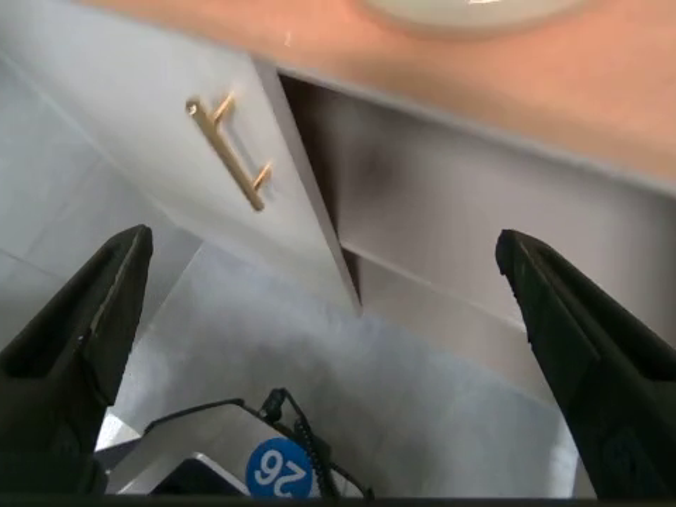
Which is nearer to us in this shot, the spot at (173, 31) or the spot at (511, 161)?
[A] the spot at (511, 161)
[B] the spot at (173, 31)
[B] the spot at (173, 31)

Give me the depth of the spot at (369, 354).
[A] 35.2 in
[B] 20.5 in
[A] 35.2 in

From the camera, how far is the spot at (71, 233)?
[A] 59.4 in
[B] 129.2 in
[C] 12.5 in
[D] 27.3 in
[D] 27.3 in

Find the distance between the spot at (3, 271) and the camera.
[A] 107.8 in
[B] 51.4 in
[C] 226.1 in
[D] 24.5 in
[D] 24.5 in

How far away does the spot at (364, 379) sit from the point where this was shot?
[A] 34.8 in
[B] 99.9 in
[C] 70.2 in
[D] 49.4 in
[A] 34.8 in

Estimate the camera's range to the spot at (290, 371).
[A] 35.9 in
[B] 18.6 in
[A] 35.9 in

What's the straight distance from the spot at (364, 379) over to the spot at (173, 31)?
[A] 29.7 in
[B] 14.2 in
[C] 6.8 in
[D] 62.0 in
[A] 29.7 in

